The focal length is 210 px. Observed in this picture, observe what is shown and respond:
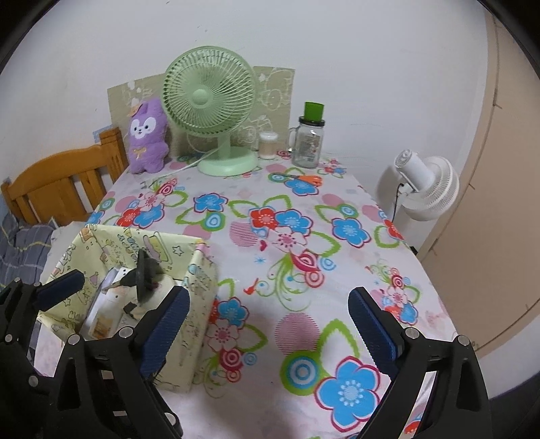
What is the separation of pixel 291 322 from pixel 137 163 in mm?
568

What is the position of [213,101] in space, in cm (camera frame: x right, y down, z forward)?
(-10.8, -25.8, 34.5)

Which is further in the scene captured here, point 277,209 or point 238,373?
point 277,209

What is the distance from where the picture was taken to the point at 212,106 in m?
0.35

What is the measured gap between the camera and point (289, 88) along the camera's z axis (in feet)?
1.71

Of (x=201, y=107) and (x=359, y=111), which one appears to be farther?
(x=359, y=111)

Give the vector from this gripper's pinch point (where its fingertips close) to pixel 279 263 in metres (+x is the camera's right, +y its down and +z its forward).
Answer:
(0.017, 0.013, 0.183)

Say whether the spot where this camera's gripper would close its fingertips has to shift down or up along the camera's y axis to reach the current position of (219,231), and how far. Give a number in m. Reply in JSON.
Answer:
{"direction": "up", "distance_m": 0.036}

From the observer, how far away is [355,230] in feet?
1.24

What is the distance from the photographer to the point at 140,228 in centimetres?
35.1

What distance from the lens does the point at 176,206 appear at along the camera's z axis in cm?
40.5

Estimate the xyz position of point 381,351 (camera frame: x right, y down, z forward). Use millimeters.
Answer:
(47, 50, 66)

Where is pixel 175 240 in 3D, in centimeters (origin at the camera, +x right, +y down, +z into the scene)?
(-10.0, 1.0, 21.0)

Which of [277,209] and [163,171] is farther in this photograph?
[163,171]

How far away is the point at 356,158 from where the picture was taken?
713mm

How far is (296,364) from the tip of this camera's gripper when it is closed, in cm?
14.2

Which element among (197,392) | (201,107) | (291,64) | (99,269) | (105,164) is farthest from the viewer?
(105,164)

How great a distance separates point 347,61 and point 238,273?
682 millimetres

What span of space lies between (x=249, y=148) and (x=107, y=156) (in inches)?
19.32

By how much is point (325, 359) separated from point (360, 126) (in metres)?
0.72

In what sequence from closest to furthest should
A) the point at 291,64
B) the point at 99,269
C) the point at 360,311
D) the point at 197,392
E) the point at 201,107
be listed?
the point at 360,311 → the point at 197,392 → the point at 99,269 → the point at 201,107 → the point at 291,64

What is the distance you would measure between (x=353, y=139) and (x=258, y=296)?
2.158 feet

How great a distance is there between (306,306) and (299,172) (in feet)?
1.25

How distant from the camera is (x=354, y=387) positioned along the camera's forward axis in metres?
0.18

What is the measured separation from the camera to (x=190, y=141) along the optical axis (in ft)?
1.93

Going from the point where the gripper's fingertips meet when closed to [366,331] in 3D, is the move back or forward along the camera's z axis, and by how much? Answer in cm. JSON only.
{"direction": "back", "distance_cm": 4.6}

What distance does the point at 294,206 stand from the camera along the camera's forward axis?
0.42 meters
